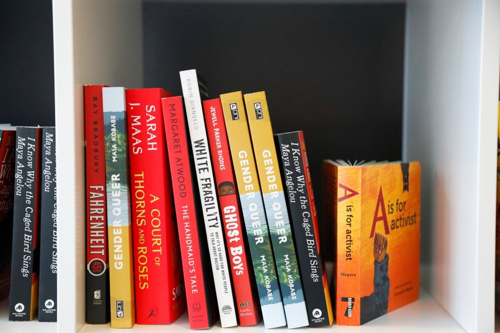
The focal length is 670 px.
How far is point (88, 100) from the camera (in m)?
0.594
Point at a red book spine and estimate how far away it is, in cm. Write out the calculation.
Location: (96, 208)
Edge pixels: (93, 85), (96, 323)
Apparent span = √((96 − 93)² + (323 − 85)²) = 238 px
True span ≈ 21.0 cm
Distance = focal length × true span ÷ apparent span = 670 × 21.0 ÷ 238 = 59.1 cm
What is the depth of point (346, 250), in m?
0.597
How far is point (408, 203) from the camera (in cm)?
64.4
